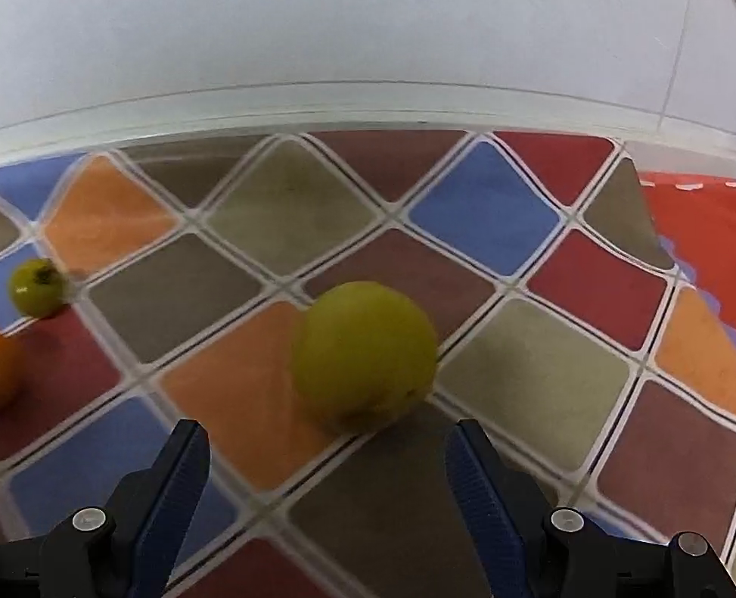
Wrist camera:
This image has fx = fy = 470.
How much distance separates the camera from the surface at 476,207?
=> 0.234 meters
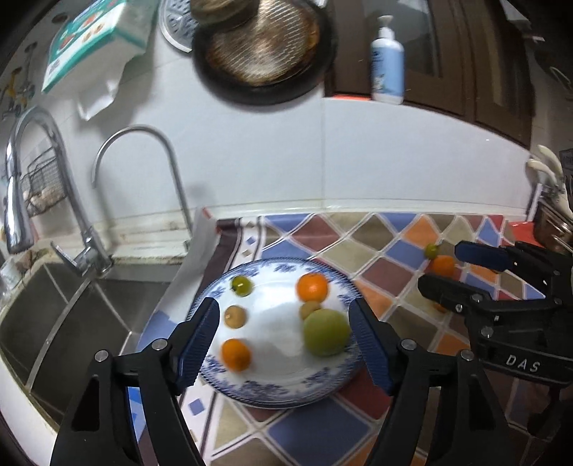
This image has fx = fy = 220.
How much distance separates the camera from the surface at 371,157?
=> 0.340 meters
